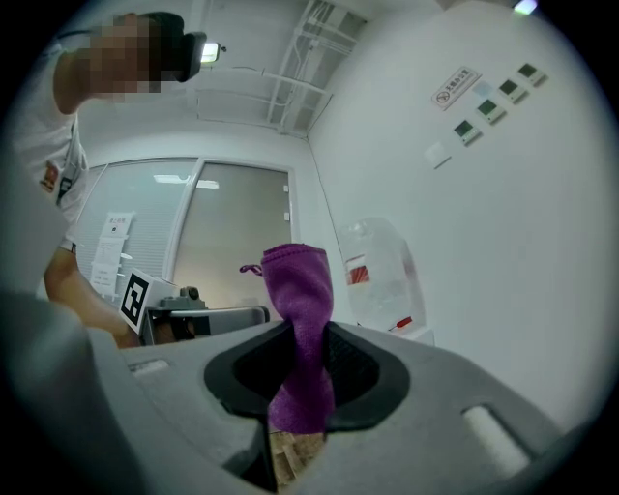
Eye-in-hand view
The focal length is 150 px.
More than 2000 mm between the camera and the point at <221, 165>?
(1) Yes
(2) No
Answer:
(2)
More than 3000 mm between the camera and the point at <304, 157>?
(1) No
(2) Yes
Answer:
(1)
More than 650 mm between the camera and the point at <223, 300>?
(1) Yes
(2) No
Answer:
(1)
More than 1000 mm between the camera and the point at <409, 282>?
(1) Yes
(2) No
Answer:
(2)
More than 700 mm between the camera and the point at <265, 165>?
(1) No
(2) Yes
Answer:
(2)
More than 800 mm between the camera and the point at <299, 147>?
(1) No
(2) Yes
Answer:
(2)
